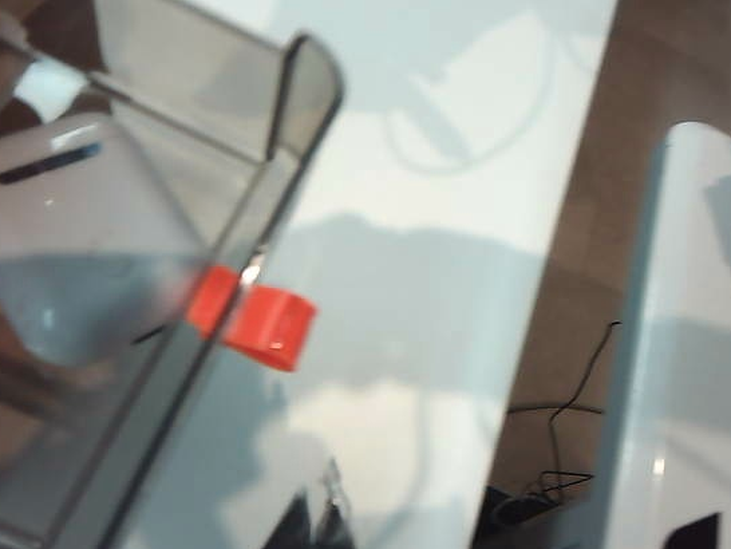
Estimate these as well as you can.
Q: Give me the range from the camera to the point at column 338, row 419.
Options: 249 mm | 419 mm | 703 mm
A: 249 mm
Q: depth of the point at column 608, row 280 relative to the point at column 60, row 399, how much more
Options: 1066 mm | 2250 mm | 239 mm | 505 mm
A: 1066 mm
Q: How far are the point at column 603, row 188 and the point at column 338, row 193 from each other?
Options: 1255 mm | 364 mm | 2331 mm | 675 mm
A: 1255 mm
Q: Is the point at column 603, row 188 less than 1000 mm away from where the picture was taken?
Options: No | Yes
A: No
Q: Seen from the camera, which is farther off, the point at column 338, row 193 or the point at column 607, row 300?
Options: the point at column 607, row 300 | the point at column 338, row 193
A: the point at column 607, row 300
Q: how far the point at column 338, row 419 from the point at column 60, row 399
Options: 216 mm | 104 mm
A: 104 mm
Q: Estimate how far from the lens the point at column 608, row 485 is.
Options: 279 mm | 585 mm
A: 279 mm
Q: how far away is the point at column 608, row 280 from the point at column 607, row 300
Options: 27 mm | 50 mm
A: 50 mm
